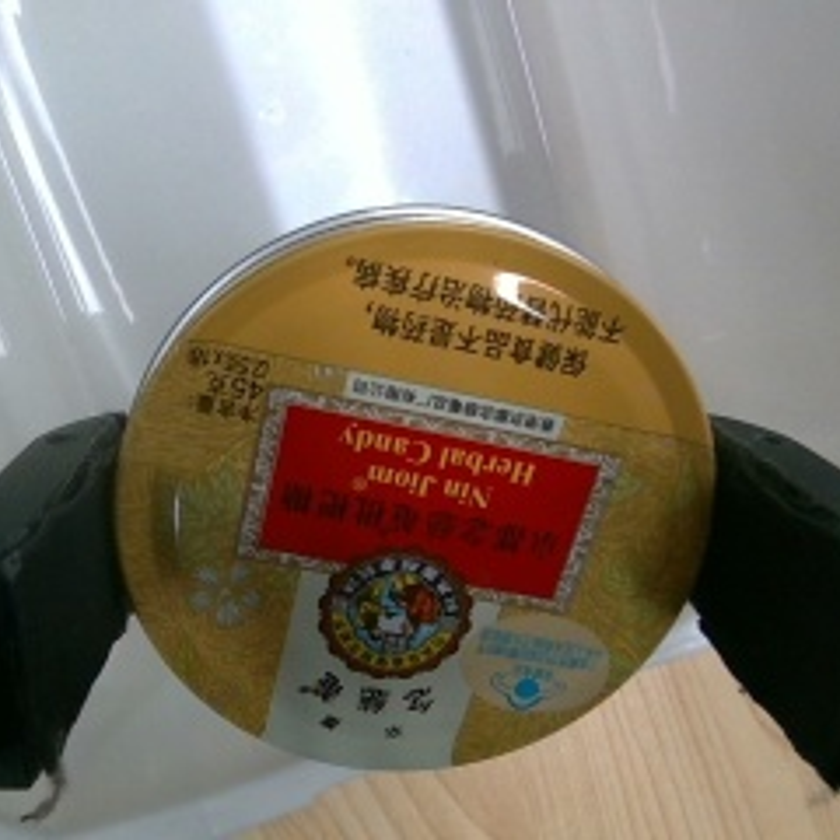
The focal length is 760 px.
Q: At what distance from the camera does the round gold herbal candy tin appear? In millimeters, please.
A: 74 mm
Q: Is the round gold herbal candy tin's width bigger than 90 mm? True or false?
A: false
